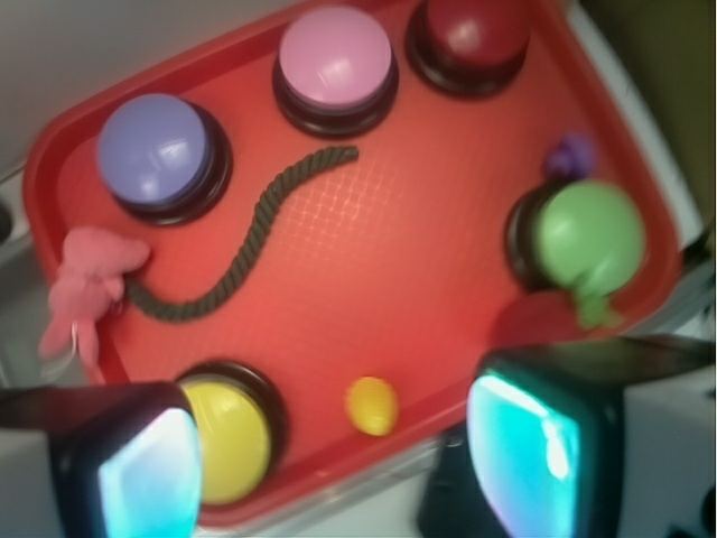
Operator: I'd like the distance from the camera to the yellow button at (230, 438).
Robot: I'd say 21.7 cm.
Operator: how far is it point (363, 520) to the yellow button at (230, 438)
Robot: Somewhere around 11.4 cm.
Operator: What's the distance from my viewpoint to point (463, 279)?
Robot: It's about 25.6 cm away.
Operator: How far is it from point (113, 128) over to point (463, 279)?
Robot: I get 24.8 cm.
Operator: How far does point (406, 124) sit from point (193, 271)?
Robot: Close to 18.1 cm.
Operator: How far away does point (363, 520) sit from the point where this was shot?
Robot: Somewhere near 24.8 cm.
